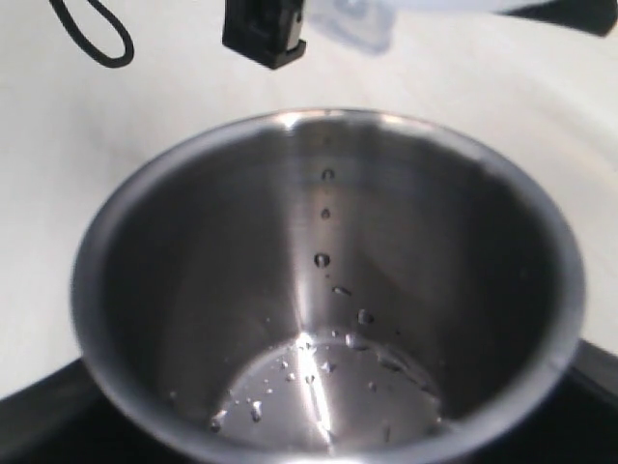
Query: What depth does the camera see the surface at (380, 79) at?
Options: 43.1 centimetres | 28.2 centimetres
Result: 28.2 centimetres
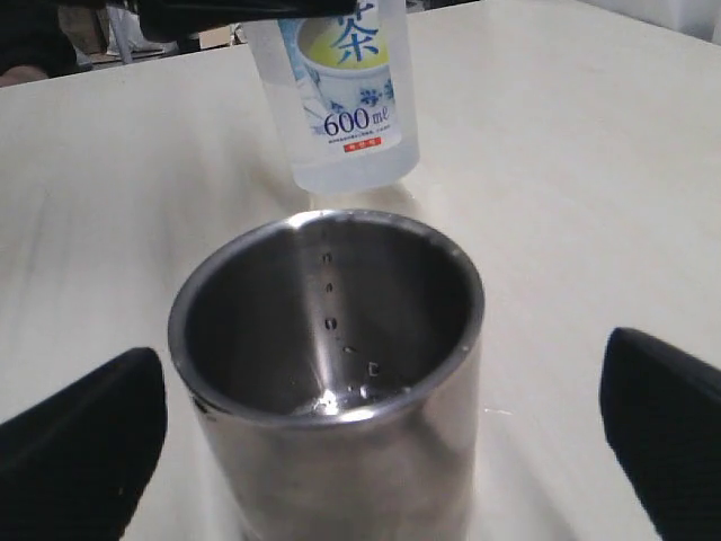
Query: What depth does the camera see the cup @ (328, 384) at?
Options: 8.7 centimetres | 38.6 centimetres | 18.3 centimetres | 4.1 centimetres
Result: 18.3 centimetres
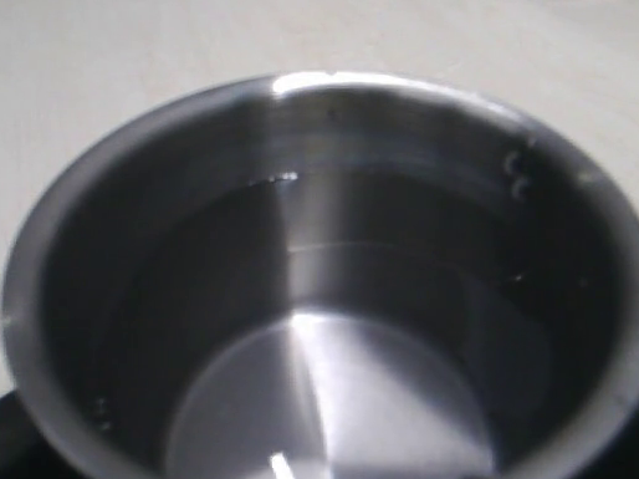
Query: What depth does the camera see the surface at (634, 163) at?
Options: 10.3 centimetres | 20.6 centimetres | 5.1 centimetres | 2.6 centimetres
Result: 20.6 centimetres
